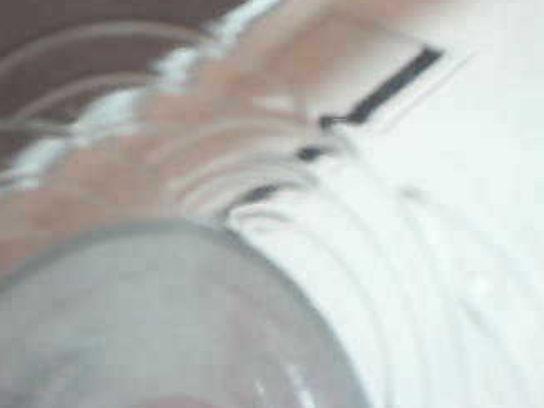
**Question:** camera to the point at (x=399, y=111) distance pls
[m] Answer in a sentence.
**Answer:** The distance from the camera to the point at (x=399, y=111) is 0.415 m.

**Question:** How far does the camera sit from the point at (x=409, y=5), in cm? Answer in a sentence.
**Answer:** The point at (x=409, y=5) is at a depth of 48.3 cm.

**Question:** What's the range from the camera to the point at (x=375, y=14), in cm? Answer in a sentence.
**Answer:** The distance from the camera to the point at (x=375, y=14) is 48.4 cm.

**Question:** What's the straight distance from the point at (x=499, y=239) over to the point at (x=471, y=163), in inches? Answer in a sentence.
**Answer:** The actual distance between the point at (x=499, y=239) and the point at (x=471, y=163) is close to 2.0 in.

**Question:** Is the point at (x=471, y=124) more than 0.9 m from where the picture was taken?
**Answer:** no

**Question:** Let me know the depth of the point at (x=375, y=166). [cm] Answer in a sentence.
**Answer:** The range from the camera to the point at (x=375, y=166) is 39.0 cm.

